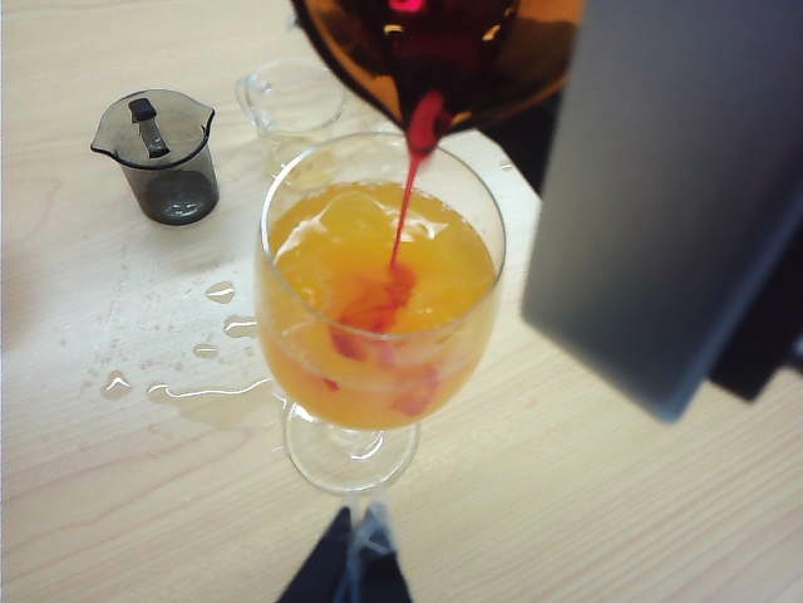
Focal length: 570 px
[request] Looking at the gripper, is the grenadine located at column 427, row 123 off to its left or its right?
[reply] right
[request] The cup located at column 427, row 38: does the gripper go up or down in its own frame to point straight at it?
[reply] up
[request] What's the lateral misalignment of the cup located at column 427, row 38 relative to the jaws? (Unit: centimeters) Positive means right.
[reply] 1.2
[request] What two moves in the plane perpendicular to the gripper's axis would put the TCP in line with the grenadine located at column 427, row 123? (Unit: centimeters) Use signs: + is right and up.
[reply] (1.2, 5.5)
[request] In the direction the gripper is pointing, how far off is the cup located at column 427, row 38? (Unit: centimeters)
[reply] 6.3
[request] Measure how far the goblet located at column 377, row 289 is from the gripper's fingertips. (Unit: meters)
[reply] 0.082
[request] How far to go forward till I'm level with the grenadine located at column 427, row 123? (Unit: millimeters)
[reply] 52
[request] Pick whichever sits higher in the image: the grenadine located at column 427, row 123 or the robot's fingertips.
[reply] the grenadine located at column 427, row 123
